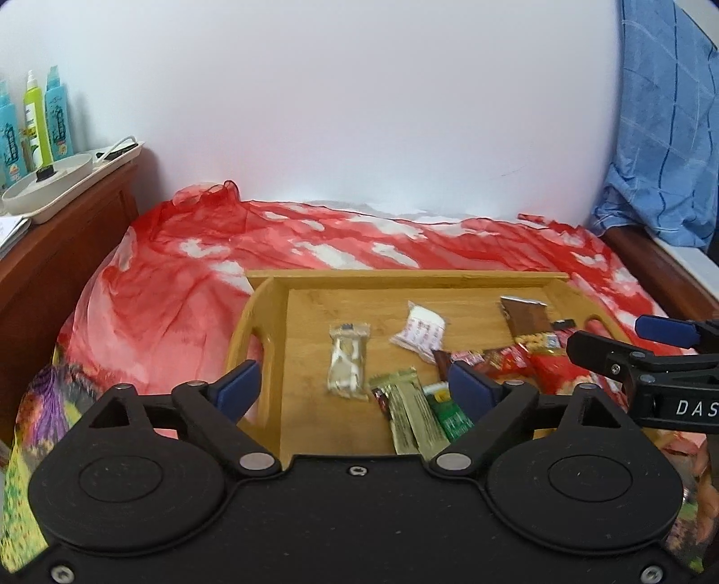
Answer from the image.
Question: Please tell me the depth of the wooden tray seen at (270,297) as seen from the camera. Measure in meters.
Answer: 0.293 meters

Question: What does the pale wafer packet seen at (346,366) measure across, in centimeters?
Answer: 2.6 centimeters

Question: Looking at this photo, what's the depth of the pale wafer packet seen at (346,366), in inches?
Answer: 9.5 inches

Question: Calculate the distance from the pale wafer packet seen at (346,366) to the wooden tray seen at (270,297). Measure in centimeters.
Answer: 10.0 centimeters

